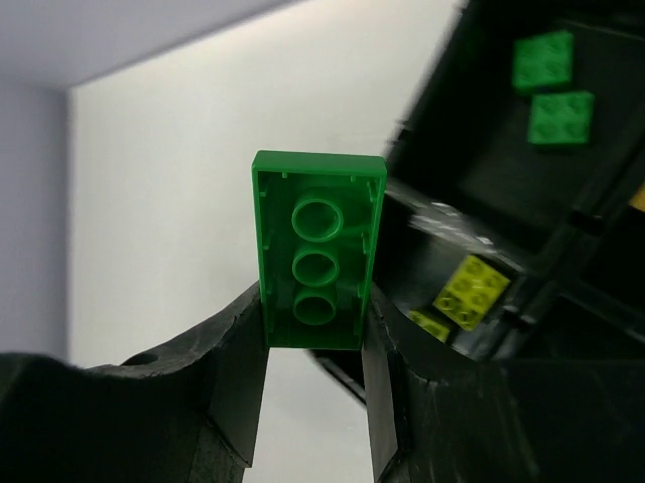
Leave the rightmost of the two items and take the other. Which one gets taken, the green lego @ 318,201 or the yellow lego @ 476,286?
the green lego

If the yellow lego @ 476,286 and the green lego @ 318,201 swapped places, would the yellow lego @ 476,286 end up closer to the camera than it is now?
yes

In standard image pixel coordinates, would the check x(the yellow lego @ 476,286) > x(the green lego @ 318,201) pass?
yes

If you rotated this photo by 180 degrees, would the green lego @ 318,201 be the higher of the two, compared with the small green brick @ 560,116?
yes

Were the two exactly the same model, which would appear tinier in this gripper's view, the green lego @ 318,201 or the small green brick @ 560,116?
the small green brick

After exchanging the two side halves of this picture, would the right half contain the small green brick @ 560,116?
no

